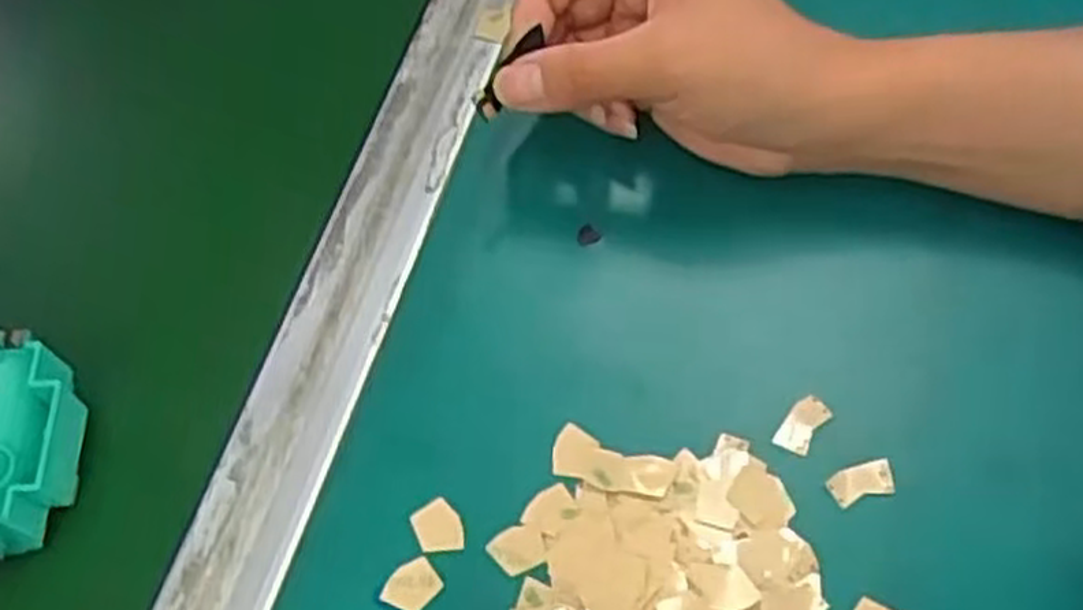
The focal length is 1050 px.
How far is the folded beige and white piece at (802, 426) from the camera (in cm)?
34.0
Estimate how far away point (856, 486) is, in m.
0.329
